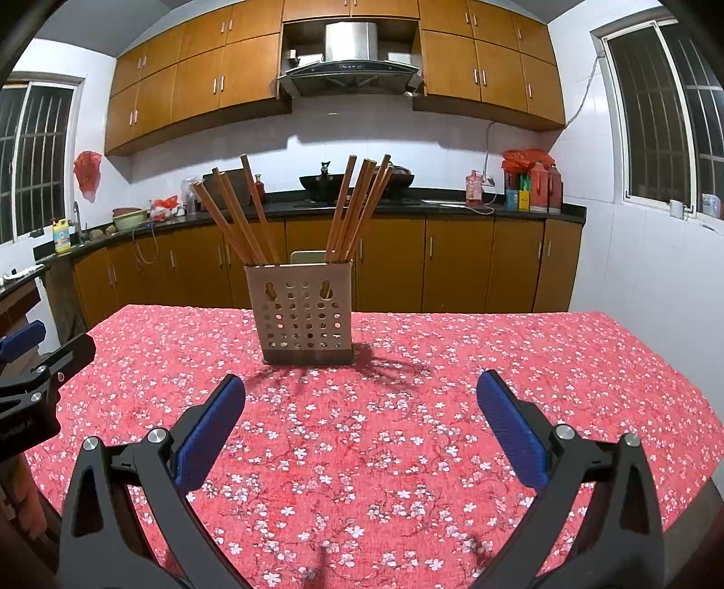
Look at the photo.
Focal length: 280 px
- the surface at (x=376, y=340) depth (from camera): 435 millimetres
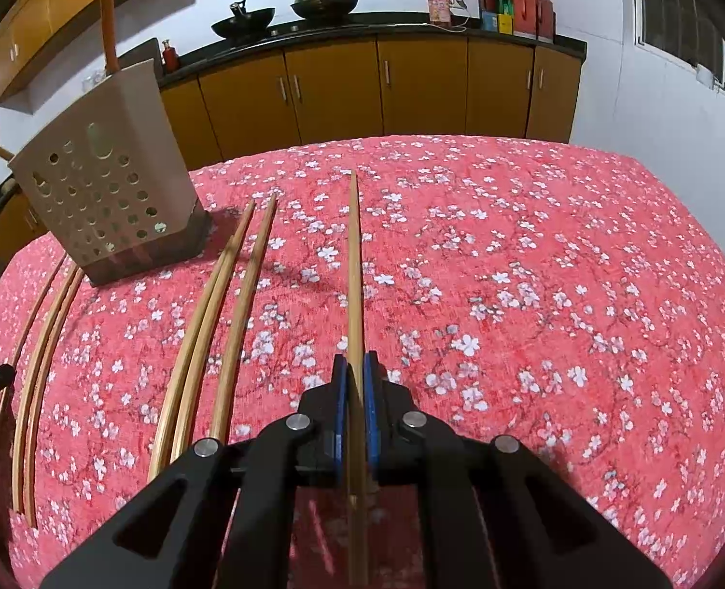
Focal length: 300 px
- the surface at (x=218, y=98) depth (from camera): 950 millimetres
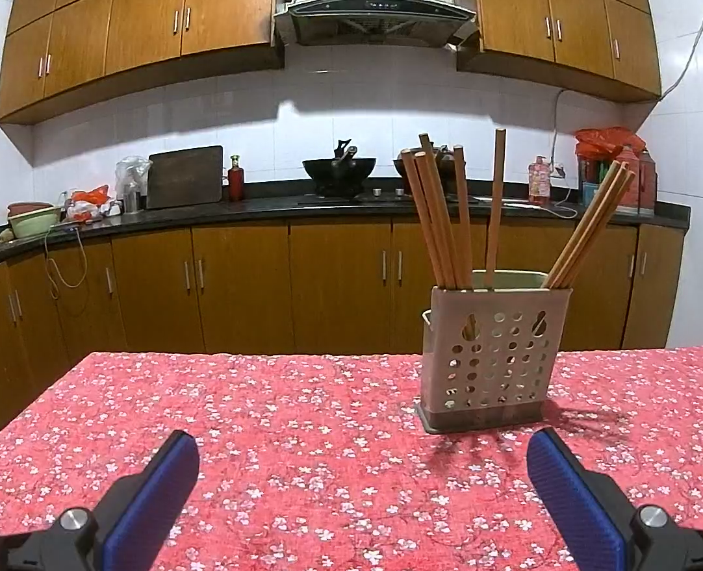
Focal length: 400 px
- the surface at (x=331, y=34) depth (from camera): 1640 millimetres
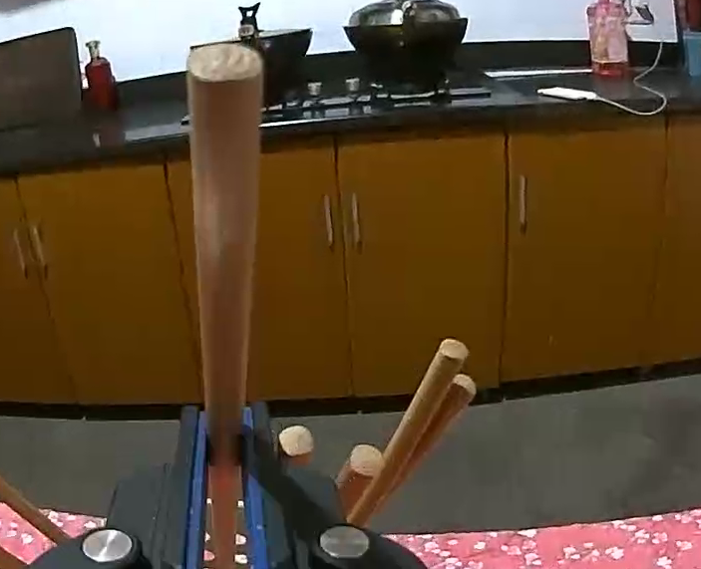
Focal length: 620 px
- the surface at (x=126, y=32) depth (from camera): 1697 millimetres
